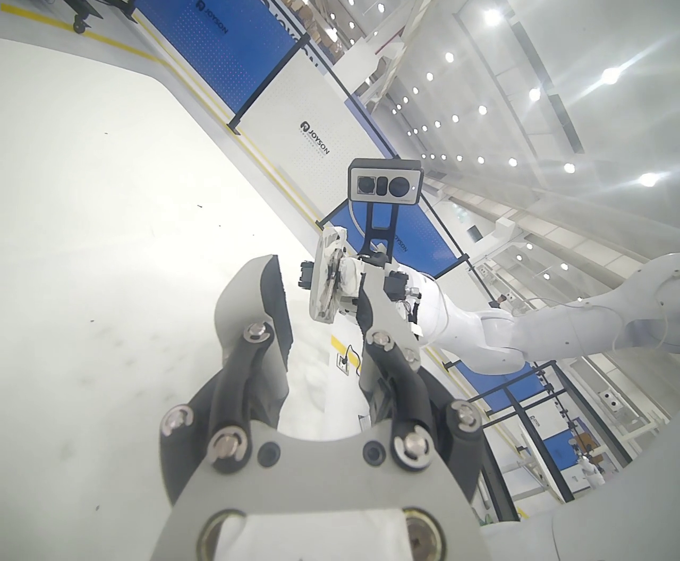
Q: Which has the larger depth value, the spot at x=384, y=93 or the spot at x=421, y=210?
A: spot at x=384, y=93
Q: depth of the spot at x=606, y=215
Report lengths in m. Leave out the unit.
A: 4.53
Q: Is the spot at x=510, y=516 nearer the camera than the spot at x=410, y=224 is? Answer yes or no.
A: Yes.
